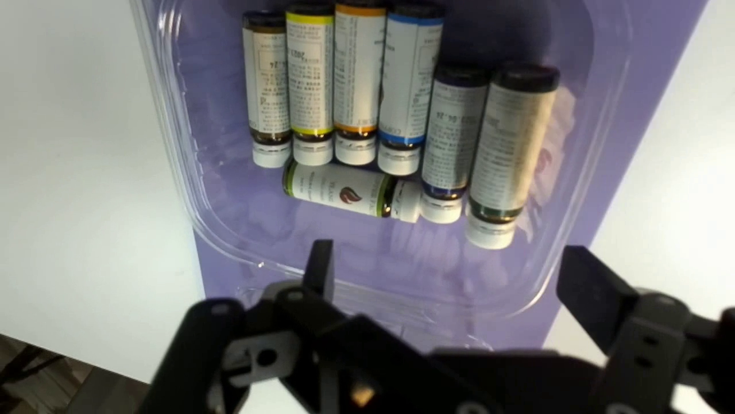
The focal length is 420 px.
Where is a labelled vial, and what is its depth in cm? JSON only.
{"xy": [524, 84], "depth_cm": 17.0}
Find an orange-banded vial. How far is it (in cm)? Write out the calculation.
Position in the image: (360, 69)
Edges: (334, 81), (380, 82)
Apparent size = √((380 - 334)² + (82 - 81)²) = 46 px
Actual size ≈ 2.2 cm
Distance = focal length × actual size / apparent size = 420 × 2.2 / 46 = 20.1 cm
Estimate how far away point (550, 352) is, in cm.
10.0
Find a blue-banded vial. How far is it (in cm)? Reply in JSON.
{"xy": [460, 81], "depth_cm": 18.5}
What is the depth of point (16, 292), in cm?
46.3
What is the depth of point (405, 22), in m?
0.18
